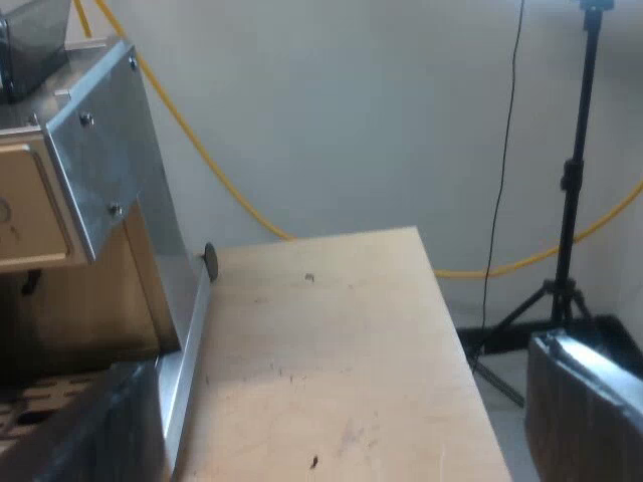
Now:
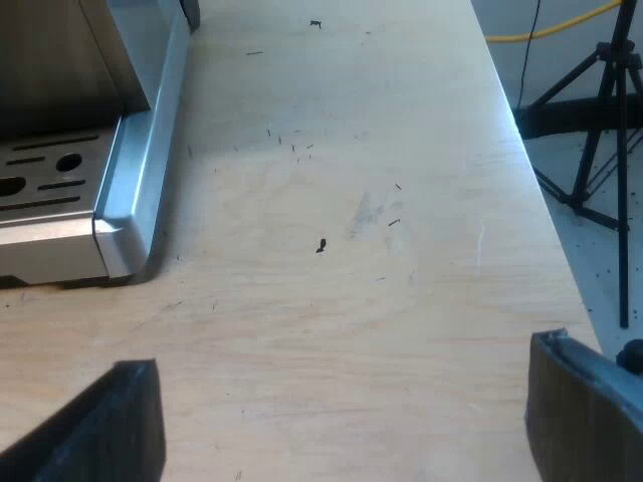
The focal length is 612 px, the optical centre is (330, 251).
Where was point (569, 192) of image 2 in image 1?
hidden
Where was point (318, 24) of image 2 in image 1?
[312, 278]
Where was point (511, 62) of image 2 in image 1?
[473, 294]
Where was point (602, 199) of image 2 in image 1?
hidden
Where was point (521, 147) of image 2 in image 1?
[472, 381]
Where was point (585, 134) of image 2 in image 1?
hidden
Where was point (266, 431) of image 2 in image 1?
out of view
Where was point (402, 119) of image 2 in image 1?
[378, 357]
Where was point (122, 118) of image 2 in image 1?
[158, 358]
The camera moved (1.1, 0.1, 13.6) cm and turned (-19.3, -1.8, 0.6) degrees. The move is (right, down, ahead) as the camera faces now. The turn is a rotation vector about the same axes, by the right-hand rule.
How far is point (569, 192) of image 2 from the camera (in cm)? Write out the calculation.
Same point in image 1: hidden, so can't triangulate
Estimated depth ≈ 141.3 cm
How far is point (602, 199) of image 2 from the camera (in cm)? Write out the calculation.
Same point in image 1: hidden, so can't triangulate
Estimated depth ≈ 137.1 cm
